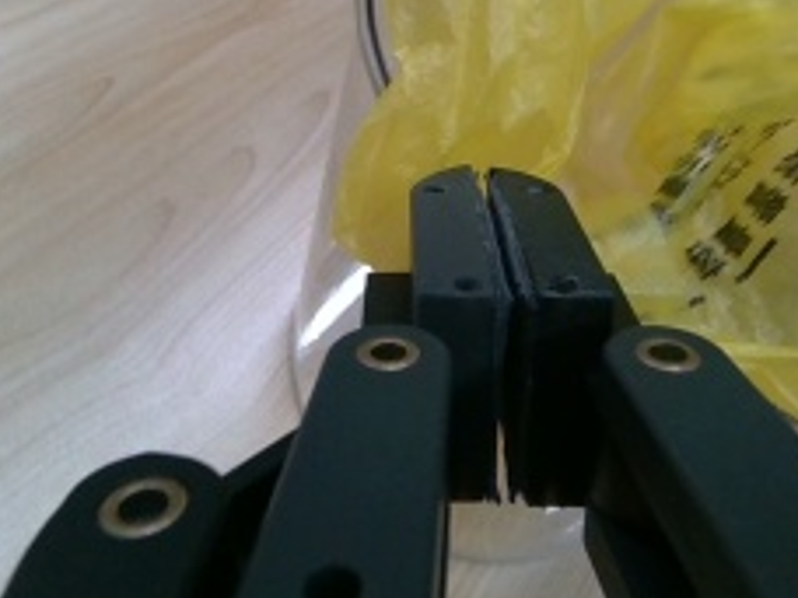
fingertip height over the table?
16.1 cm.
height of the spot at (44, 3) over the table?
0.0 cm.
